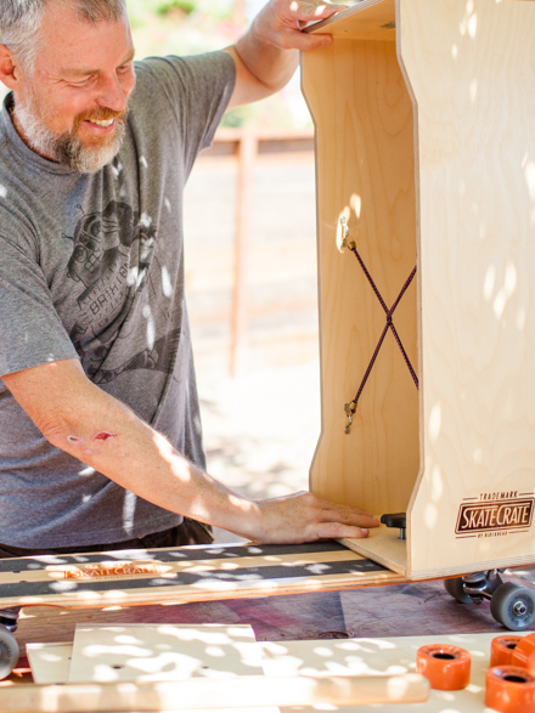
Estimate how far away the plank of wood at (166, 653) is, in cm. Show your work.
Edge pixels: (71, 654), (261, 654)
True size ≈ 35.1 cm
Size in pixels = 261 - 71 = 190 px
Focal length ≈ 870 px
Depth = focal length × true size / size in pixels = 870 × 35.1 / 190 = 160.7 cm
